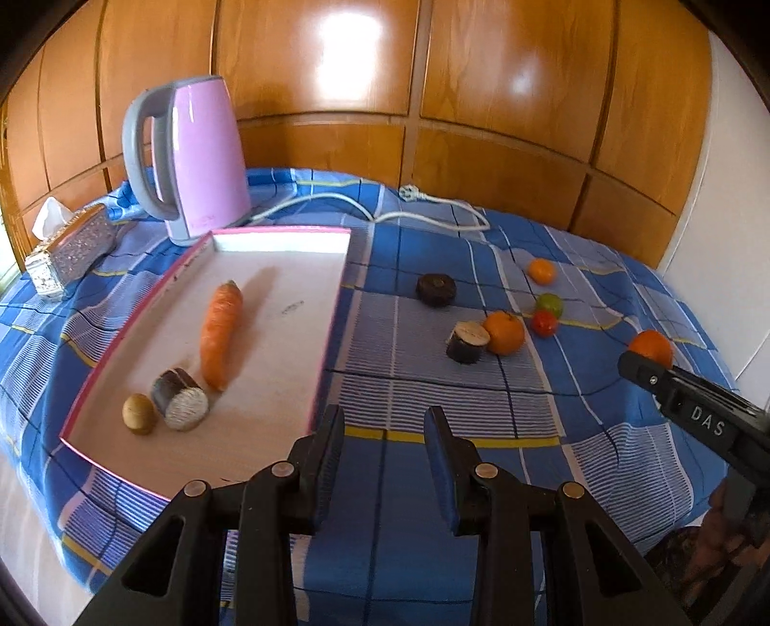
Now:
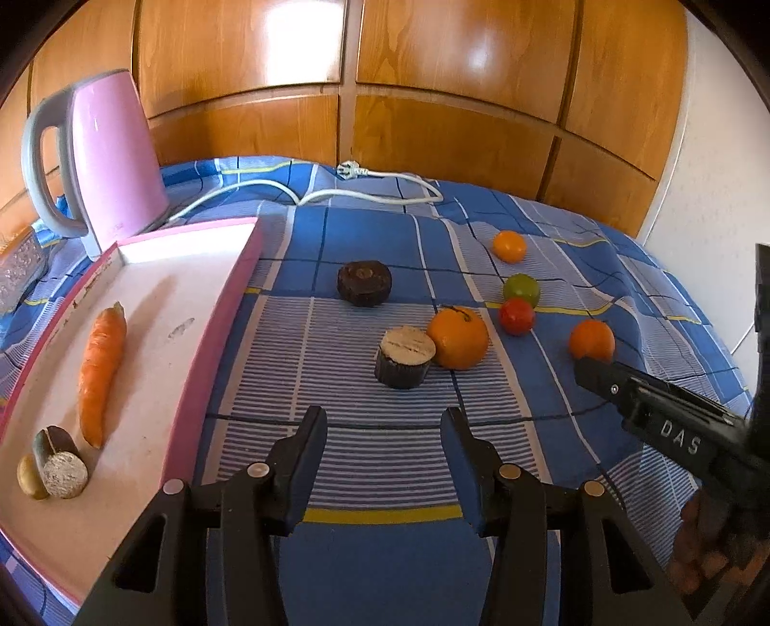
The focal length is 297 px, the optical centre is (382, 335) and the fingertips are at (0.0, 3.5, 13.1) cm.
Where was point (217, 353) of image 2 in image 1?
[333, 327]
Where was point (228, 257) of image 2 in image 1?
[328, 258]
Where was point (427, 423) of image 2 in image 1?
[483, 386]
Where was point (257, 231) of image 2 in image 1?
[350, 240]
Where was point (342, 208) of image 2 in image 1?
[410, 228]
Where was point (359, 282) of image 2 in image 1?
[434, 289]
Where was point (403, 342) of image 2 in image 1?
[469, 330]
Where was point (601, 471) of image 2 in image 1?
[603, 429]
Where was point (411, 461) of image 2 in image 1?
[473, 408]
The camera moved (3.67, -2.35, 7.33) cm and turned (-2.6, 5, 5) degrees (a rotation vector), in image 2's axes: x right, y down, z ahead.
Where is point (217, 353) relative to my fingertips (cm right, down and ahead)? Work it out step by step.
Match in image 1: (333, 327)
Lens distortion: too large to triangulate
Depth by eye ≈ 15.4 cm
Right of the camera ≈ -9.6 cm
Down from the camera ≈ 1.1 cm
Offset = (right, down, depth) - fingertips = (-9.6, 1.1, 15.4) - (0.0, 3.5, 13.1) = (-9.6, -2.4, 2.3) cm
Is that point where the fingertips would close? no
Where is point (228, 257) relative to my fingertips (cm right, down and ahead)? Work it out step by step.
Match in image 1: (328, 258)
Lens distortion: too large to triangulate
Depth by eye ≈ 23.1 cm
Right of the camera ≈ -13.6 cm
Down from the camera ≈ -6.9 cm
Offset = (right, down, depth) - fingertips = (-13.6, -6.9, 23.1) - (0.0, 3.5, 13.1) = (-13.6, -10.4, 10.0) cm
Is that point where the fingertips would close? no
